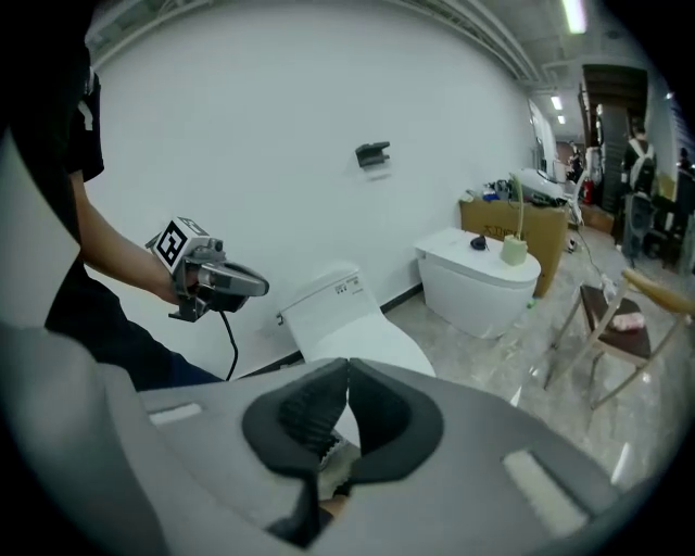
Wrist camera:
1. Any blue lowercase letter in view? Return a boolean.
False
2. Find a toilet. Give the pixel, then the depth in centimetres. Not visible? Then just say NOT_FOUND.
(x=342, y=321), 71 centimetres
